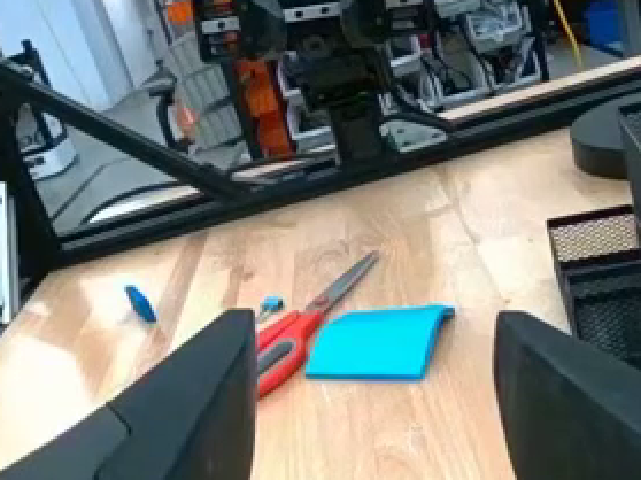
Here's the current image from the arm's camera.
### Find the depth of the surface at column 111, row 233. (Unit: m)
Estimated at 0.800 m.

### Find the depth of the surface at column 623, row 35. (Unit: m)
Estimated at 2.599 m.

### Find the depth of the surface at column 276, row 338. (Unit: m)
Estimated at 0.497 m.

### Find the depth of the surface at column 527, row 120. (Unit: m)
Estimated at 0.737 m.

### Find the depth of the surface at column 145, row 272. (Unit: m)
Estimated at 0.707 m.

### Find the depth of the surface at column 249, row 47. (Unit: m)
Estimated at 0.570 m.

